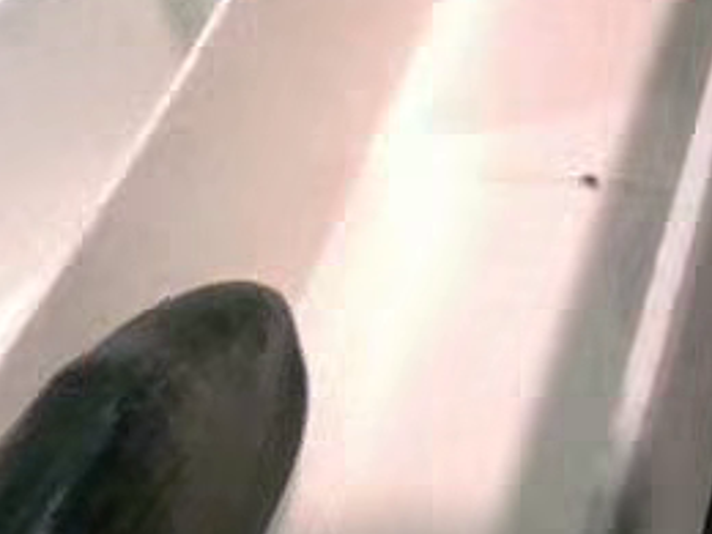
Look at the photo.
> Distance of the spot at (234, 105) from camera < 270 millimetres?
Yep.
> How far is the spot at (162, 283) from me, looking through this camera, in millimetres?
It's about 112 millimetres away.
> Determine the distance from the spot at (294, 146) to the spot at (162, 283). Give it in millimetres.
That's roughly 26 millimetres.
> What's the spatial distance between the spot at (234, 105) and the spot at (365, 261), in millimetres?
Best guess: 23 millimetres.
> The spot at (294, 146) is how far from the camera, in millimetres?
131 millimetres.
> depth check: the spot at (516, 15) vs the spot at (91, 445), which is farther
the spot at (516, 15)
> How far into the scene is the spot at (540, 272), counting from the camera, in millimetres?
It's roughly 155 millimetres from the lens.
